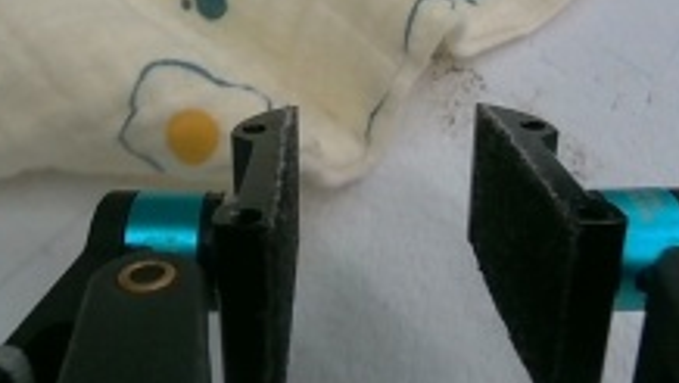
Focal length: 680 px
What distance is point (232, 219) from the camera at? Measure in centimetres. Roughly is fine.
7cm.

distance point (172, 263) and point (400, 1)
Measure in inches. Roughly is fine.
3in.

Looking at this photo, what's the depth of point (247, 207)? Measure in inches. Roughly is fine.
3in.

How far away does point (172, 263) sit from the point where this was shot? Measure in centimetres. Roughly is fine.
7cm.

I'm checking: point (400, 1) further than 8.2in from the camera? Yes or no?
No.

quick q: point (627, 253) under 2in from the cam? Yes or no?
No.

